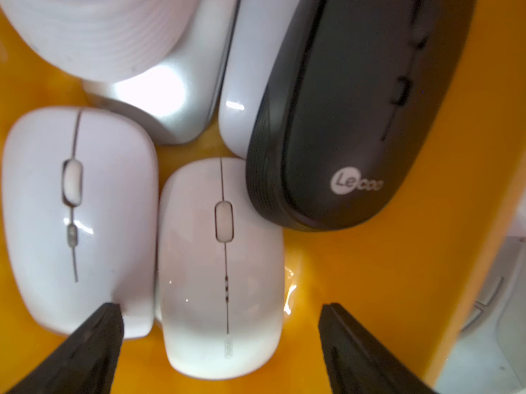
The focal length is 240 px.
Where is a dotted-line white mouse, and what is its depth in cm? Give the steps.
Pixel: (221, 258)
Endpoints: (157, 268), (284, 269)
Size in the image = √((284 − 157)² + (269 − 268)²) = 127 px
Actual size ≈ 5.7 cm
Depth = focal length × actual size / size in the image = 240 × 5.7 / 127 = 10.8 cm
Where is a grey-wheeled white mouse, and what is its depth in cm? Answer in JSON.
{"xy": [75, 210], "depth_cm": 9.1}
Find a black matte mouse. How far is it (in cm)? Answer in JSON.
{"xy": [348, 119], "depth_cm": 7.2}
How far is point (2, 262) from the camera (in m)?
0.098
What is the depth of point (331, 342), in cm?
8.9
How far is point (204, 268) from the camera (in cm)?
10.1
